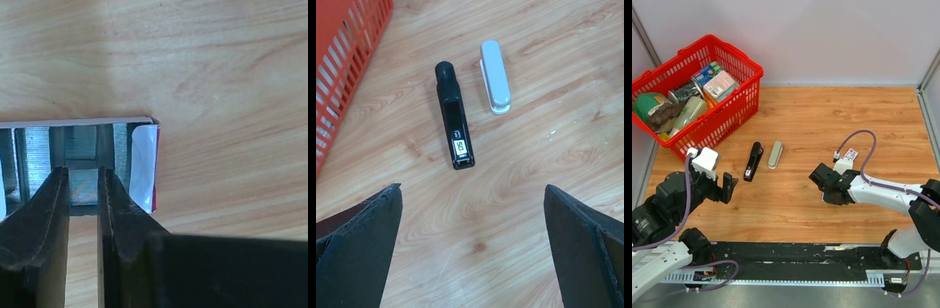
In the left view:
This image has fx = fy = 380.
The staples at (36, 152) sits 14.2 cm from the camera.
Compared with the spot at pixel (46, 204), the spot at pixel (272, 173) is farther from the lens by 6.7 cm.
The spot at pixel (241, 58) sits 14.6 cm from the camera.
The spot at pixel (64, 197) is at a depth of 11.6 cm.
